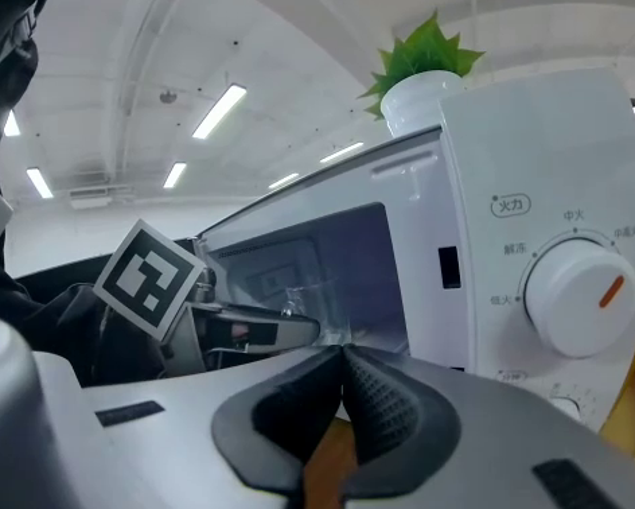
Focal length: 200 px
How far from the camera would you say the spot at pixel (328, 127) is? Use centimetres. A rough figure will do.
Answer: 489 cm
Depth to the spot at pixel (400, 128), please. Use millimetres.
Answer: 195 mm
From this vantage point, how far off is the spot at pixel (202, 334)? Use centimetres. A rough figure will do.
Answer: 15 cm
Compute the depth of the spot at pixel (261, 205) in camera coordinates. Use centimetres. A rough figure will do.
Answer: 19 cm
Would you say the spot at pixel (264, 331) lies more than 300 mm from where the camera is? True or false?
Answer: false
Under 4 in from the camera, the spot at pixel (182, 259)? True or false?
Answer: false
